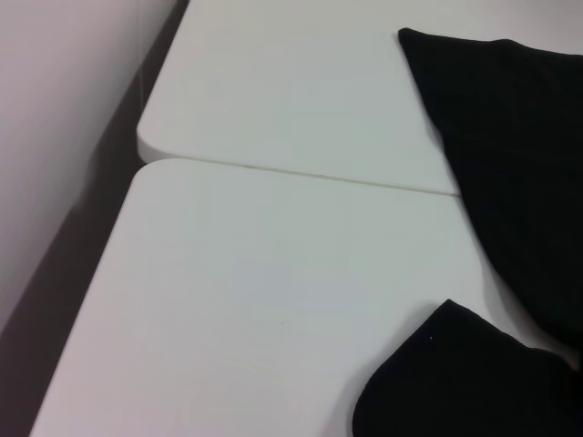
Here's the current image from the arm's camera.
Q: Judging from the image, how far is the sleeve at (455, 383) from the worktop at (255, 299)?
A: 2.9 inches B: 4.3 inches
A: B: 4.3 inches
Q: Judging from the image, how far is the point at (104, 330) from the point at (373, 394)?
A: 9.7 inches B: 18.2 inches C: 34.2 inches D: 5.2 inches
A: D: 5.2 inches
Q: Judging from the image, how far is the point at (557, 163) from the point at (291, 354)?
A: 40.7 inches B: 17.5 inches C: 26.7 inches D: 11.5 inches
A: D: 11.5 inches
